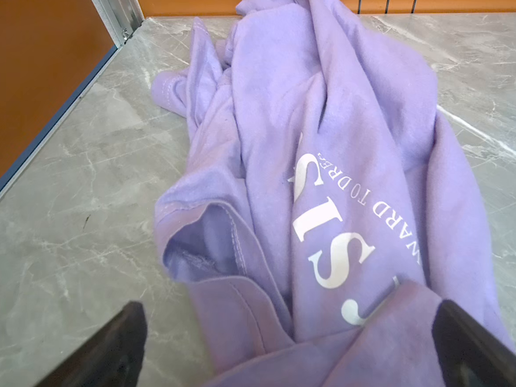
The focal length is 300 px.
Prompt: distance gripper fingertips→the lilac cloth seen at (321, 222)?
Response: approx. 3in

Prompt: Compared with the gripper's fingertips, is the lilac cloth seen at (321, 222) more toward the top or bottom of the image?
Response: top

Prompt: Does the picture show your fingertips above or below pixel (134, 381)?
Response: above

